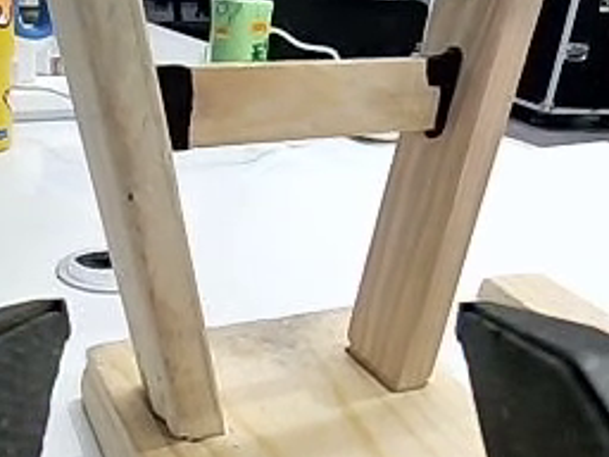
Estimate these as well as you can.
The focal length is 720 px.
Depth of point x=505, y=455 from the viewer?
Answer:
3 inches
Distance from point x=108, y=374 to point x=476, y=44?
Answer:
7 inches
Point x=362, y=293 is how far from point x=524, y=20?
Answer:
5 inches
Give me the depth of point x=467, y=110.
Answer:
10 inches
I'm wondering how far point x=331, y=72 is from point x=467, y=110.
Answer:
2 inches
